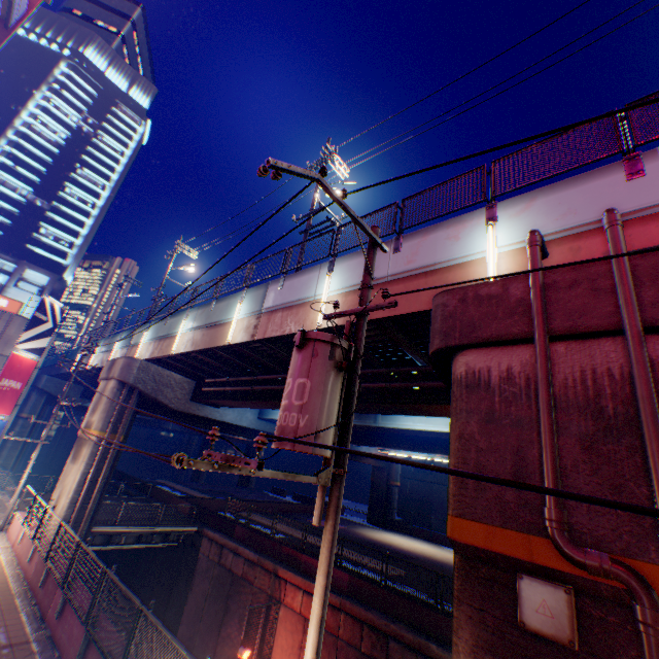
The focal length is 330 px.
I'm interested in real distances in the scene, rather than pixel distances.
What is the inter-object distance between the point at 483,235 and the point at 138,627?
11.0m

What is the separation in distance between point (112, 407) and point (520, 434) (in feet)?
65.3

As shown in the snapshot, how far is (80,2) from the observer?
65.4 m

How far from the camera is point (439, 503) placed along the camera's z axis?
145 feet

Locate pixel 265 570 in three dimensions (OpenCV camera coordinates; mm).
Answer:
(-3531, 13248, 18078)

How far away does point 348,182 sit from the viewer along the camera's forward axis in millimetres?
15914

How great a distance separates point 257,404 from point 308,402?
46.7 feet

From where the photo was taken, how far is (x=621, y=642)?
3.71 m

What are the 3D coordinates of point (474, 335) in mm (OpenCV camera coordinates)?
(2672, 105, 6086)

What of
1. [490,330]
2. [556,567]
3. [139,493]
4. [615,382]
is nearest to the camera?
[556,567]

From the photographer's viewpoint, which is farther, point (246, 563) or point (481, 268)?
point (246, 563)

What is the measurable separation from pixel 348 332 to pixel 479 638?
468 cm

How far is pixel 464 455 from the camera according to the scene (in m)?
5.47

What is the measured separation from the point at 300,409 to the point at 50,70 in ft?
249

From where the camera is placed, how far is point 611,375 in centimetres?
465

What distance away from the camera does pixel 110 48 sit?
5850 centimetres

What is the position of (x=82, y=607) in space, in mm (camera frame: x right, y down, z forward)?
(-6110, 6876, 8164)

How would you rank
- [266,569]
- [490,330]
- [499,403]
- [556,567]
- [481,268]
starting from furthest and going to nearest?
1. [266,569]
2. [481,268]
3. [490,330]
4. [499,403]
5. [556,567]

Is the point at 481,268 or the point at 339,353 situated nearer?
the point at 339,353

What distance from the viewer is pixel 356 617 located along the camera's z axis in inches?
556

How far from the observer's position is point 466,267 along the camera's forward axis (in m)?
7.73

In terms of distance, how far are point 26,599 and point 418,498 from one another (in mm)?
44519
